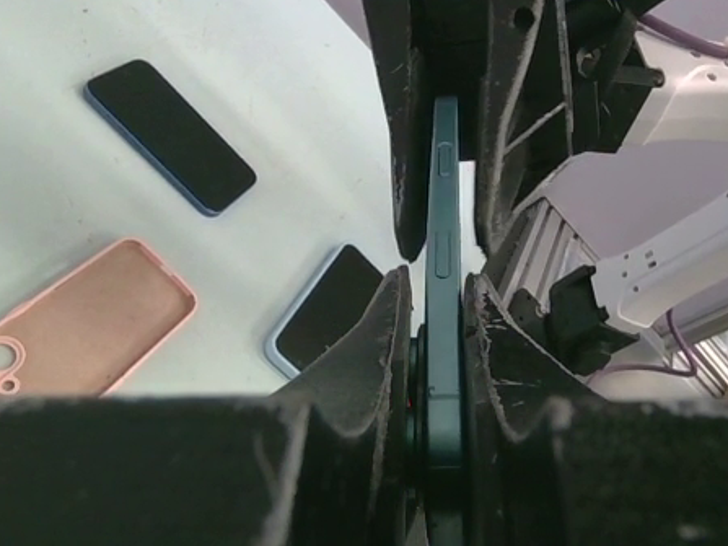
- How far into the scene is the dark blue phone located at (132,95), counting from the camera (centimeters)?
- Approx. 52.8 cm
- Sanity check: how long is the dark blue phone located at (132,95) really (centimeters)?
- Approx. 14.6 cm
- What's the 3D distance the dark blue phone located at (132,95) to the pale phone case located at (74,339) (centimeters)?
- Approx. 21.7 cm
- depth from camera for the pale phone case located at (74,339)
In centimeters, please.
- Approx. 40.3 cm
